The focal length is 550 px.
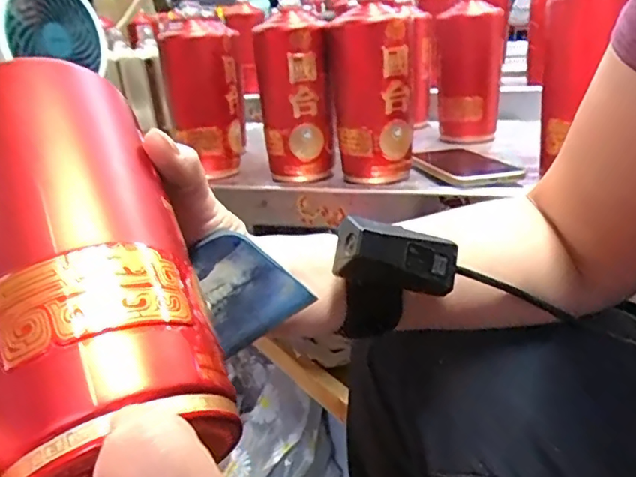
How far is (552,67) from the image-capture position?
0.51m

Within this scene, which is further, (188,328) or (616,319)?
(616,319)

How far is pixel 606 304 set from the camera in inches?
14.15

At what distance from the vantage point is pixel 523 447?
1.162ft

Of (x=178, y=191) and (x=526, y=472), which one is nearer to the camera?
(x=178, y=191)

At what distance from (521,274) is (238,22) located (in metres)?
1.02

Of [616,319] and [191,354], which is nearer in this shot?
[191,354]

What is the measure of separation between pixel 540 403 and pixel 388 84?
32.9 centimetres

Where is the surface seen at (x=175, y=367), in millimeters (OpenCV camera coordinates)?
(-43, 39, 166)

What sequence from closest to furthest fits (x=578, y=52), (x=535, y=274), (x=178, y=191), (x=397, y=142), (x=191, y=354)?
1. (x=191, y=354)
2. (x=178, y=191)
3. (x=535, y=274)
4. (x=578, y=52)
5. (x=397, y=142)

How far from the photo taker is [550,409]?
35.6 centimetres

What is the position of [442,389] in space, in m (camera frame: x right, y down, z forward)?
(0.083, 0.101, 0.370)

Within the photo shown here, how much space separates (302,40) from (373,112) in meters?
0.12

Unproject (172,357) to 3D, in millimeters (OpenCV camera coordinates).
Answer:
(-44, 36, 167)

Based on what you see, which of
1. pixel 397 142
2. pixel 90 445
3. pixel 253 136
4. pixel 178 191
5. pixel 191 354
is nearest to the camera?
pixel 90 445

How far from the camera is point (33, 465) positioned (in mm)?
145

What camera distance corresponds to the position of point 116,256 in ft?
0.58

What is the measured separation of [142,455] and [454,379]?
0.926 feet

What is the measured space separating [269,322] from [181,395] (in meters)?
0.13

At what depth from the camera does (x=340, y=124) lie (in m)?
0.62

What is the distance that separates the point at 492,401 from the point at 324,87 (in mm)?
366

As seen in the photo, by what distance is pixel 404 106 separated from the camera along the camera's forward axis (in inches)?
22.10

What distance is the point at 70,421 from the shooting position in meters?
0.15
